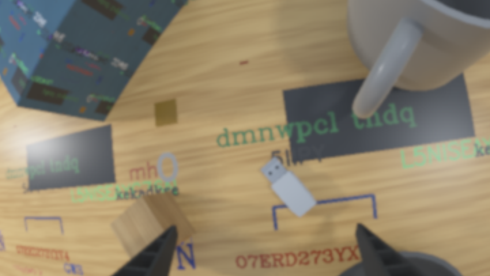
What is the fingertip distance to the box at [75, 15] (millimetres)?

roughly 155 millimetres

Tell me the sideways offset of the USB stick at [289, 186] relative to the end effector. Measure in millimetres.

13 millimetres to the right, more or less.

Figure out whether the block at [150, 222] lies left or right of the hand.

The block at [150, 222]? left.

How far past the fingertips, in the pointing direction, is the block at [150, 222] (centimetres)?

Approx. 1.7 centimetres.

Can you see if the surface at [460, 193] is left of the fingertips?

no

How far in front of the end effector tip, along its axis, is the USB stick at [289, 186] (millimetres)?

Approx. 34 millimetres.

